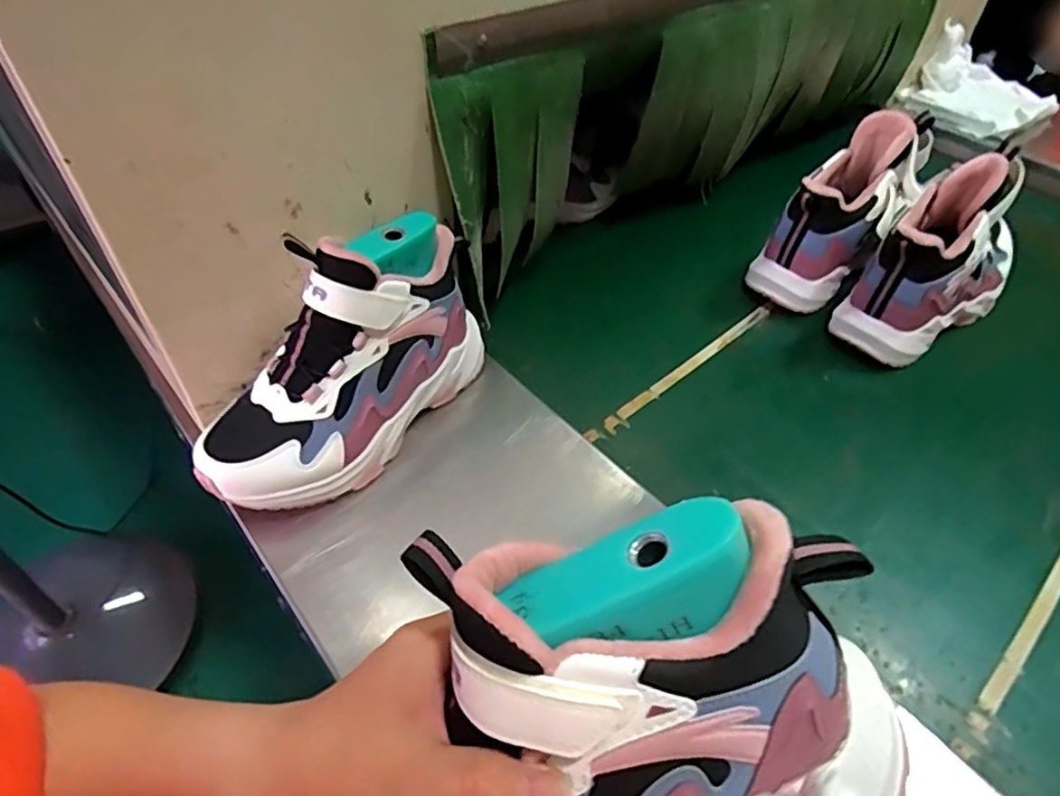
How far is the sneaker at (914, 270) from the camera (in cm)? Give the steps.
Edge pixels: (1017, 147), (863, 352)
Real size across the view ≈ 24.3 cm
Size in the image = √((1017 − 863)² + (352 − 147)²) = 256 px
Focal length ≈ 640 px
Depth = focal length × real size ÷ size in the image = 640 × 24.3 ÷ 256 = 60.8 cm
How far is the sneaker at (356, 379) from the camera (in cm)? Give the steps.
Edge pixels: (288, 234), (288, 509)
Real size across the view ≈ 19.5 cm
Size in the image = 509 − 234 = 275 px
Depth = focal length × real size ÷ size in the image = 640 × 19.5 ÷ 275 = 45.4 cm
